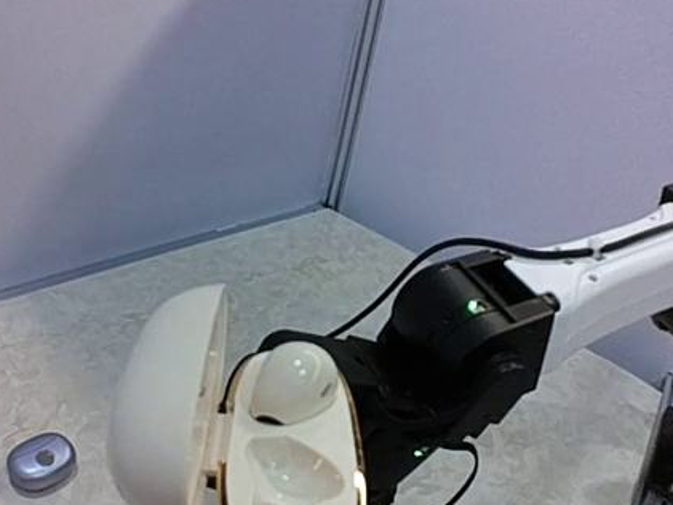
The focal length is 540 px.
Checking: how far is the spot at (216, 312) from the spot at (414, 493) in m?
0.462 m
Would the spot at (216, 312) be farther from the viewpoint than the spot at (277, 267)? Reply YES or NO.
NO
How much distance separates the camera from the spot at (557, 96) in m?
0.813 m
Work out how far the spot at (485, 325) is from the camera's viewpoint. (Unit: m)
0.259 m
